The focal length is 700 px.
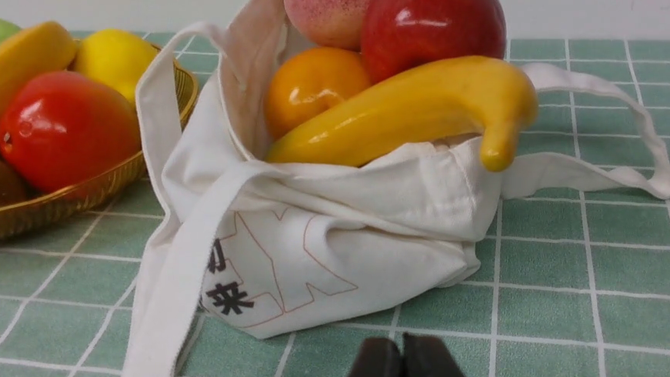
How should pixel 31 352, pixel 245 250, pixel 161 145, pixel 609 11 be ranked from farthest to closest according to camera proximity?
pixel 609 11 → pixel 161 145 → pixel 31 352 → pixel 245 250

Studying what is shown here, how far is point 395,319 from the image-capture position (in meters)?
0.347

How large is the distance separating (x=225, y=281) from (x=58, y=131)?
15.3cm

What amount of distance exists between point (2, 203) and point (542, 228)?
0.305 meters

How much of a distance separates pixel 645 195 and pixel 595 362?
0.141 m

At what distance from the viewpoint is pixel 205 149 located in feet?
1.123

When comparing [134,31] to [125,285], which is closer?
[125,285]

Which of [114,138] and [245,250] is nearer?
[245,250]

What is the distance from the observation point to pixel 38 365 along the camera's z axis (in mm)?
348

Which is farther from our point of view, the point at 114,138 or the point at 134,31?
the point at 134,31

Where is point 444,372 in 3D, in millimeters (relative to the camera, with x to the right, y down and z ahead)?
(16, 26, 99)

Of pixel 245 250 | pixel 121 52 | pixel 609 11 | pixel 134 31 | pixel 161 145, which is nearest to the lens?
pixel 245 250

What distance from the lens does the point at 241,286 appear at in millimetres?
322

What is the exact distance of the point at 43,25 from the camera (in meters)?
0.474

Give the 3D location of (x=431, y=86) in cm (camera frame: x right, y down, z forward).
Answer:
(4.8, -5.0, 34.2)

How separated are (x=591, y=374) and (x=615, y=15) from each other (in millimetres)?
381

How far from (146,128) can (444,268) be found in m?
0.183

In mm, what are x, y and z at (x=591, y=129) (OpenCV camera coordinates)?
(178, -41, 478)

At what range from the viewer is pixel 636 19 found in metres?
0.583

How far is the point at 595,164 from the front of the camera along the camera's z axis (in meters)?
0.444

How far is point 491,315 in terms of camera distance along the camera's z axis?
343 millimetres

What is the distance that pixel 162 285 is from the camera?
29.5 centimetres

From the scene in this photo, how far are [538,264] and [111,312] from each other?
0.228 metres
